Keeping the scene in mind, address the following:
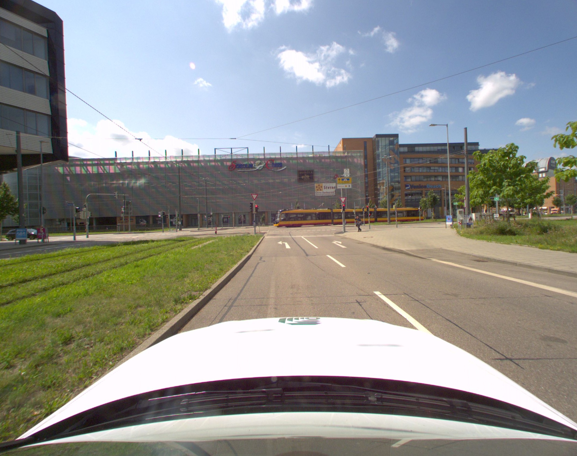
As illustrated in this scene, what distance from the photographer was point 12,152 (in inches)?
944

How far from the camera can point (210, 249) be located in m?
13.3

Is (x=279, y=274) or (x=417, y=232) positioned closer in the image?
(x=279, y=274)

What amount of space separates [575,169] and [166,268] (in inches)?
651

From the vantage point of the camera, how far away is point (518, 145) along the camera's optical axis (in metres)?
15.5

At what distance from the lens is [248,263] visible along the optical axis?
31.0ft

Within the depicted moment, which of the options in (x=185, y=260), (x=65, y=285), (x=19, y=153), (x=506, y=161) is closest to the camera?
(x=65, y=285)

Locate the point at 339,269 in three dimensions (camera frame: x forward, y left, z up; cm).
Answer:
(790, -158, -126)

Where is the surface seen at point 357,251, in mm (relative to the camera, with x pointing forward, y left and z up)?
(12276, -3345, -1111)

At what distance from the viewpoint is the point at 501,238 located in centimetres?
1274

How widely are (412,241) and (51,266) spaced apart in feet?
53.6

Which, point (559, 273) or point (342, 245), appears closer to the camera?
point (559, 273)

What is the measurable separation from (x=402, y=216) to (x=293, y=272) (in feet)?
188

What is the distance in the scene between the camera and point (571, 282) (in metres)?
5.73

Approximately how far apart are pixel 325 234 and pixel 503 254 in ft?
58.1

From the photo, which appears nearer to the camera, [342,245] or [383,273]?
[383,273]

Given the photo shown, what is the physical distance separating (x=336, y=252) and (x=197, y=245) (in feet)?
29.9

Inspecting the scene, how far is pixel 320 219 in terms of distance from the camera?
5207cm

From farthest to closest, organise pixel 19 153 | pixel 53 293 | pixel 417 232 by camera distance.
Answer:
pixel 19 153
pixel 417 232
pixel 53 293

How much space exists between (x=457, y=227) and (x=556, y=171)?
498 inches

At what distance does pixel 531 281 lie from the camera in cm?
591

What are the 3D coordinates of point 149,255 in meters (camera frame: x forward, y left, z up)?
(11.93, 6.35, -1.21)

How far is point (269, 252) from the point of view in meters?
12.6
